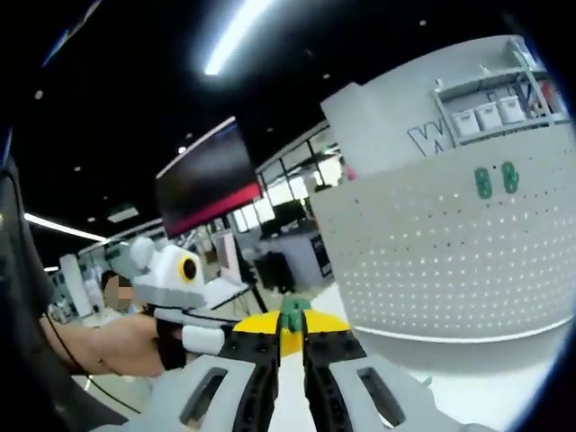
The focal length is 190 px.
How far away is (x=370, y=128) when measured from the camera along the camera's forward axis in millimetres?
2334

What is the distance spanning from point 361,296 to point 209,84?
2.369 m

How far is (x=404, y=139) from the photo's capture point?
2.118 m

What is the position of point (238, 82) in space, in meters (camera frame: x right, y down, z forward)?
(-0.638, -1.708, 1.793)

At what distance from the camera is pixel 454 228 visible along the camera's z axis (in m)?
0.213

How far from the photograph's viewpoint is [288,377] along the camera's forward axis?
33.6cm

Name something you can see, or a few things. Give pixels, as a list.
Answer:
- green hook [292, 314]

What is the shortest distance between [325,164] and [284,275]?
2436mm

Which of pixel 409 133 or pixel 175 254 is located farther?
pixel 409 133

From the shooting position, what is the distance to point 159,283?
13.1 cm

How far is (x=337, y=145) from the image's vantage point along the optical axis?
137.79 inches

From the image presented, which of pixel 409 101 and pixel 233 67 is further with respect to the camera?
pixel 409 101

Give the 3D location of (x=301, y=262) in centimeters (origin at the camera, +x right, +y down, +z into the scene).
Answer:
(13.2, 54.5, 258.4)

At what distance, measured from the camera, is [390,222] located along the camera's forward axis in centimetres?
29.9

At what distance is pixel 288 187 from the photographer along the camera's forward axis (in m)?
4.820

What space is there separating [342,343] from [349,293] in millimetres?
385

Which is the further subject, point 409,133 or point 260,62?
point 409,133

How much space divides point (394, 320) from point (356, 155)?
268.4 centimetres
